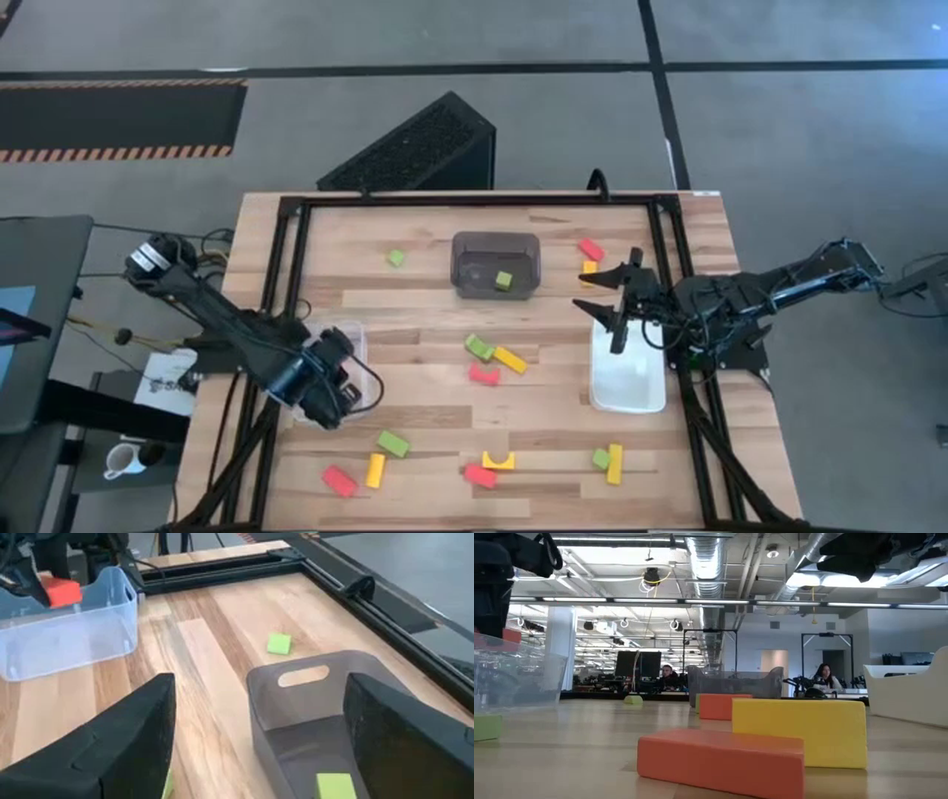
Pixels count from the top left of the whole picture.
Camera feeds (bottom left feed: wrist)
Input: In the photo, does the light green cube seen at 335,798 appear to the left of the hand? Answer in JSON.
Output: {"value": false}
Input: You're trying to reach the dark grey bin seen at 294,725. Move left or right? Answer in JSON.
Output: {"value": "right"}
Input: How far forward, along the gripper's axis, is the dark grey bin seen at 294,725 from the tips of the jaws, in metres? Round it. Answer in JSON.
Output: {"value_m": 0.29}
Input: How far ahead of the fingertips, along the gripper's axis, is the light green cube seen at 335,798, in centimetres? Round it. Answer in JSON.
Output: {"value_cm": 17}
